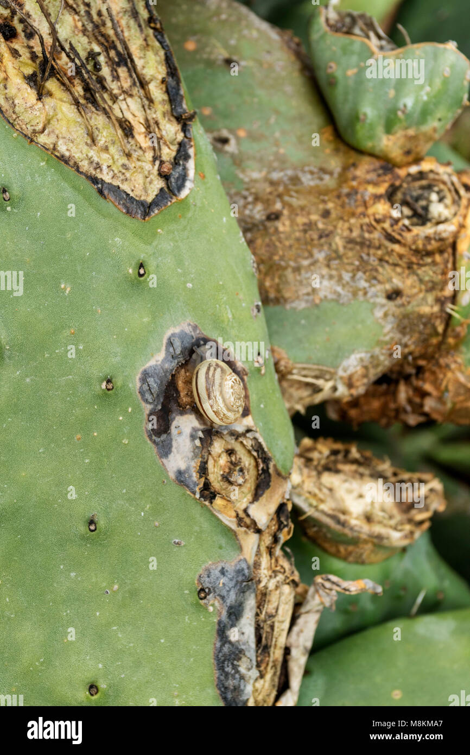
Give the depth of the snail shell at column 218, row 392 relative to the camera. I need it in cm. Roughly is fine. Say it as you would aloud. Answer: Twenty-four centimetres.
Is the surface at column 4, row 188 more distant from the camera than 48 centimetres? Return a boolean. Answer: False
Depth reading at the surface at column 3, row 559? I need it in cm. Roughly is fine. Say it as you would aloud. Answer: Twenty-four centimetres.
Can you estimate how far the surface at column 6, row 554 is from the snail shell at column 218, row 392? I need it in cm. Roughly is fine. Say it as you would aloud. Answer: Six centimetres.
